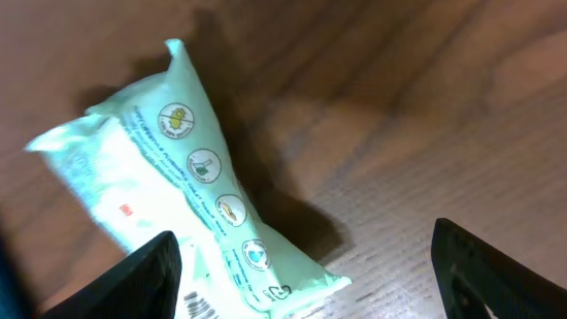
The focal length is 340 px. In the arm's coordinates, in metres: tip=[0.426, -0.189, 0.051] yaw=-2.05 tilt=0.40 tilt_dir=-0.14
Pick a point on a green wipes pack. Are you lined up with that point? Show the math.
Green wipes pack: pixel (163, 153)
Spot straight below the gripper: (314, 201)
Offset right in the image: about -0.051 m
Offset up in the image: about 0.025 m
Image right, in the arm's axes = (cos(yaw), sin(yaw)) = (cos(-2.05), sin(-2.05)) = (-0.461, -0.887)
Image up, in the arm's axes = (-sin(yaw), cos(yaw)) = (0.887, -0.461)
Move = offset right * image right + offset up * image up = -0.051 * (-0.461, -0.887) + 0.025 * (0.887, -0.461) = (0.046, 0.034) m
Target = tip + move = (0.426, -0.189) + (0.046, 0.034) = (0.472, -0.155) m
Length of the move = sqrt(0.046^2 + 0.034^2) = 0.057 m
Lined up (within 0.02 m)? 0.057 >= 0.02, so no
